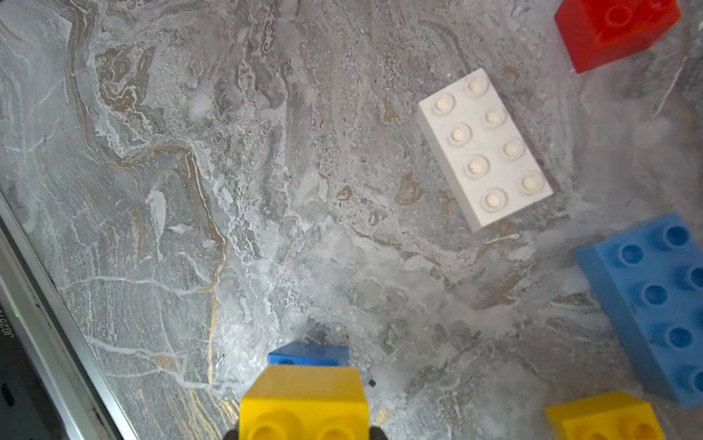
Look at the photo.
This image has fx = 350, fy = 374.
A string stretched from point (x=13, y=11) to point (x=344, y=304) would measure 33.9 centimetres.
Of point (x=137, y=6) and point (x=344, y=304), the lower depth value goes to point (x=344, y=304).
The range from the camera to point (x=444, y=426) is 17.0 centimetres.
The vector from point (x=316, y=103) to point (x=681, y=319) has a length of 19.2 centimetres.
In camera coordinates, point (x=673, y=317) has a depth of 15.8 centimetres.
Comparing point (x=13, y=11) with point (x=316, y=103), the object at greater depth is point (x=13, y=11).
